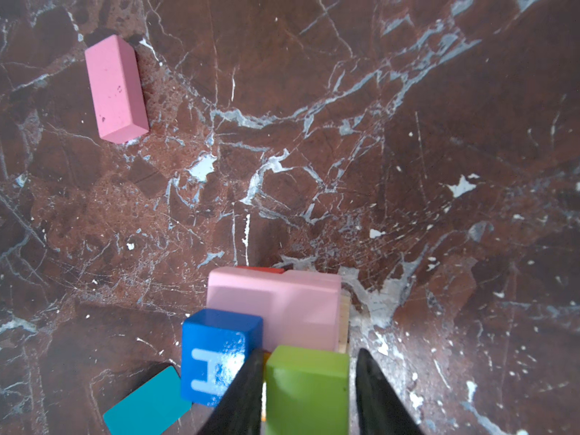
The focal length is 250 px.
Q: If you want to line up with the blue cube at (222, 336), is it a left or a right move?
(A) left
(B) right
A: (A)
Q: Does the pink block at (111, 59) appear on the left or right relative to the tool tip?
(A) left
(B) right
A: (A)
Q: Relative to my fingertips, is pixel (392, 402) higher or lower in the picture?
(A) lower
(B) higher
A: (A)
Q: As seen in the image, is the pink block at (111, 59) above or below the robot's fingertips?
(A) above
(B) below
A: (A)
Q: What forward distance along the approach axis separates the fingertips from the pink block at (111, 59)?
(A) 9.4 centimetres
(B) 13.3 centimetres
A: (B)
